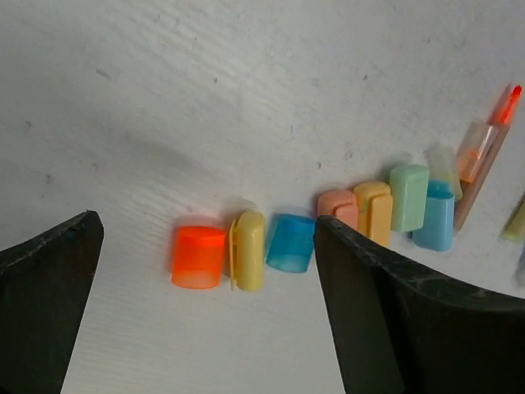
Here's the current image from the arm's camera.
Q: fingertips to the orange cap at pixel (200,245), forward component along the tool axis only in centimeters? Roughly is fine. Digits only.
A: 2
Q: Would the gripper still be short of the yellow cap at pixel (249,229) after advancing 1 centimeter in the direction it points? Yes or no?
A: yes
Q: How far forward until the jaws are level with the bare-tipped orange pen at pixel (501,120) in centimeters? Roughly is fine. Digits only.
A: 11
